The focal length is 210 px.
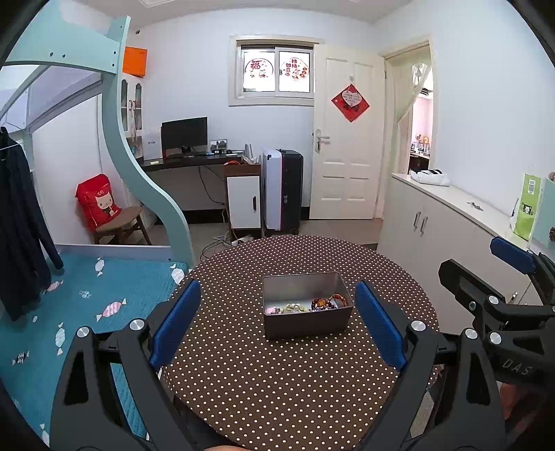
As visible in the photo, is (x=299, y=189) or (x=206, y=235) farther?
(x=206, y=235)

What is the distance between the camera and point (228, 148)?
2.087 metres

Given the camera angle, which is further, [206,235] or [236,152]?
[206,235]

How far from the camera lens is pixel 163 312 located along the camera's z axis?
0.260 feet

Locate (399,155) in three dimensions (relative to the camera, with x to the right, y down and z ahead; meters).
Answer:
(1.418, -0.797, 2.124)

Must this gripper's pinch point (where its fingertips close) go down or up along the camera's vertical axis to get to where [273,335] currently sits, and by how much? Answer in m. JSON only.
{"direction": "down", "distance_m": 0.147}

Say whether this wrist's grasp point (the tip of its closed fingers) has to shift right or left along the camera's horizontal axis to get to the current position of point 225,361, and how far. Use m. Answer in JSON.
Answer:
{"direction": "left", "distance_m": 0.081}

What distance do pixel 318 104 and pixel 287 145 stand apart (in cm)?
54.6

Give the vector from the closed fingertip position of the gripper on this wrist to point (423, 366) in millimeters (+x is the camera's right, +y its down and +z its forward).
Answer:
(50, 14, -83)

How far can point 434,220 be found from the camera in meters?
0.910

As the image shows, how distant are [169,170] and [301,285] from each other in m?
2.280

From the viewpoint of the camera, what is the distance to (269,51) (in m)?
1.791

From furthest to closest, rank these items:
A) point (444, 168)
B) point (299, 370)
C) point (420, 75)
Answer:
point (420, 75) → point (444, 168) → point (299, 370)

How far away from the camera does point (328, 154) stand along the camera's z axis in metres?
2.116

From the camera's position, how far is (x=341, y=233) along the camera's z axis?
2146 millimetres

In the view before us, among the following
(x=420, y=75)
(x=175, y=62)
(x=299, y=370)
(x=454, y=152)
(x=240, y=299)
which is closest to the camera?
(x=299, y=370)

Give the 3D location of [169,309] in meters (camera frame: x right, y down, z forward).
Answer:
(-0.050, 0.039, 0.083)

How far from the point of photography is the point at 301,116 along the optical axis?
2038 millimetres

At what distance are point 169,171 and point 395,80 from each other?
2.810m

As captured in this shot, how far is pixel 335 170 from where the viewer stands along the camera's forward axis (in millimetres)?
2191

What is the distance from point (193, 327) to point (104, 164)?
204.2 cm

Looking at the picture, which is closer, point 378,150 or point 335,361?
point 335,361

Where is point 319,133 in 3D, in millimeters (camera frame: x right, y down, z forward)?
(428, -920, 2023)

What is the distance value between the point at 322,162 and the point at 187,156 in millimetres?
1366

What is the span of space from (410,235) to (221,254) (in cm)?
112.1

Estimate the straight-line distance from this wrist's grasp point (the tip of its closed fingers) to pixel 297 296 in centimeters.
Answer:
29.2
